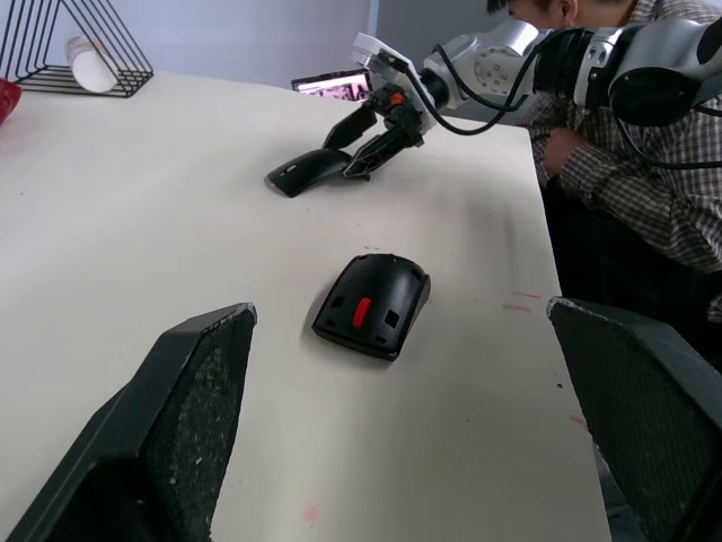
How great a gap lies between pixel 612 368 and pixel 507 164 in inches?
20.96

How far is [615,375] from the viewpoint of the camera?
0.078m

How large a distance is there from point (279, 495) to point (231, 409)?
0.456 ft

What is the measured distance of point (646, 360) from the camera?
2.71 inches

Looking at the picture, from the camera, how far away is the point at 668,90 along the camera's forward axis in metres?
0.322

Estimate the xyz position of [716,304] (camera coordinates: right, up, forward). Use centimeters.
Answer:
(60.1, -6.1, 73.4)

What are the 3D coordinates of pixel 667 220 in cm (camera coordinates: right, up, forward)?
(45.4, 7.0, 64.5)

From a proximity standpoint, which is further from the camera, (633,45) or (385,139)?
(385,139)

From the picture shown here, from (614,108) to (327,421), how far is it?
33.0 cm

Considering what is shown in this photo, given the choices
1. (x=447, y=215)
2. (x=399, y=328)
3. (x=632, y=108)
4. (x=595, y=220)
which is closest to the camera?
(x=399, y=328)

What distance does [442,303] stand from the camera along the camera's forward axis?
32.6cm

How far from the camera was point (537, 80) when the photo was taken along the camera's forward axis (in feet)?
1.331

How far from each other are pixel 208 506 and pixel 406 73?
0.425 meters

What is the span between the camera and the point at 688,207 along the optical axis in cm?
62.5

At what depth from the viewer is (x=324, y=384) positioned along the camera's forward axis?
0.257m

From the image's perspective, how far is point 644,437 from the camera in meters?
0.070

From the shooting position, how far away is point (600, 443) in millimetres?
83

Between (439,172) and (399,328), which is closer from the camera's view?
(399,328)

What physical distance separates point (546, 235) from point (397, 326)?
0.749 ft

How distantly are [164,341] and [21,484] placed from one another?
0.637 feet

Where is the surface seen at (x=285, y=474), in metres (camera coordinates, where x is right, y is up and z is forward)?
(-0.035, -0.098, 0.210)

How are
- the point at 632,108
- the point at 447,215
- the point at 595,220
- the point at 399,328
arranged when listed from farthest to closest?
the point at 595,220 → the point at 447,215 → the point at 632,108 → the point at 399,328

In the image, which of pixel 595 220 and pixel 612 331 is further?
pixel 595 220
